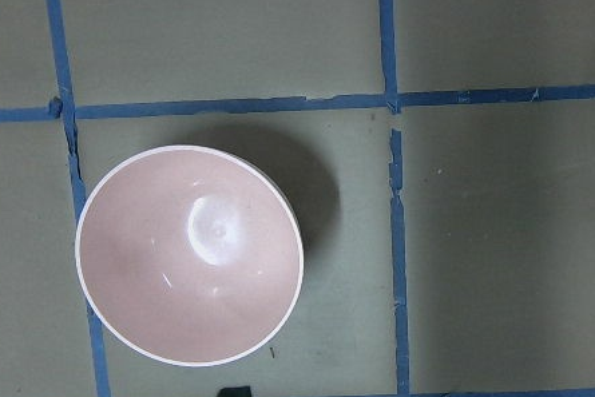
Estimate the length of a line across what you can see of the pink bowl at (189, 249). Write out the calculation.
Actual size ≈ 14.7 cm
Opposite edges: (189, 146), (189, 365)
Apparent size = 365 - 146 = 219 px
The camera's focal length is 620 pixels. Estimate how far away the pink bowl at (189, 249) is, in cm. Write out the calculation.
Depth = focal length * actual size / apparent size = 620 * 14.7 / 219 = 41.6 cm
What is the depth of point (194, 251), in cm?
46.1
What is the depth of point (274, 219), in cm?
44.2
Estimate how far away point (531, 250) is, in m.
0.470
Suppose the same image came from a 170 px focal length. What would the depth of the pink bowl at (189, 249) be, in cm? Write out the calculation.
Depth = focal length * actual size / apparent size = 170 * 14.7 / 219 = 11.4 cm
